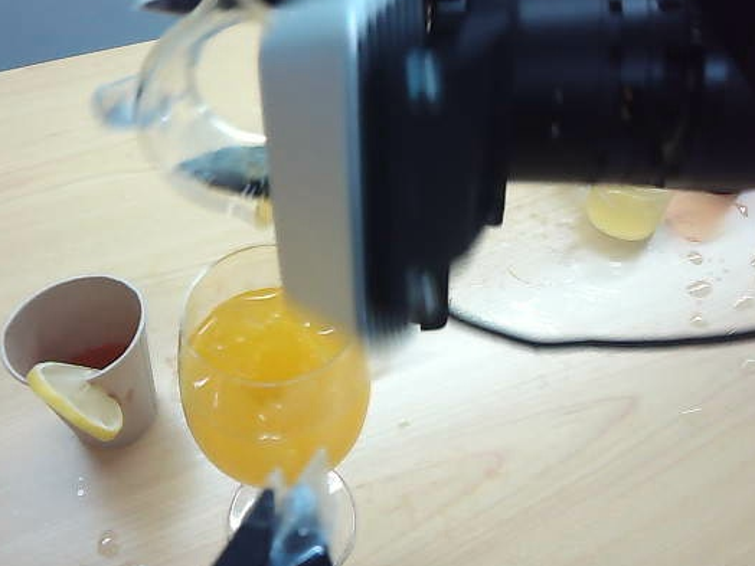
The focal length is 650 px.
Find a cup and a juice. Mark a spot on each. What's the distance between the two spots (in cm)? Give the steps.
Cup: pixel (84, 321), depth ~ 40.1 cm
Juice: pixel (273, 382), depth ~ 22.3 cm
Offset across the image ~ 13.5 cm
Depth offset = 40.1 - 22.3 = 17.8 cm
Distance = sqrt(offset across the image**2 + depth offset**2) = sqrt(13.5**2 + 17.8**2) = 22.3 cm
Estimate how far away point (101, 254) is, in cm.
51.8
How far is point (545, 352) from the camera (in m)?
0.460
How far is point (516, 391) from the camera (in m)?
0.439
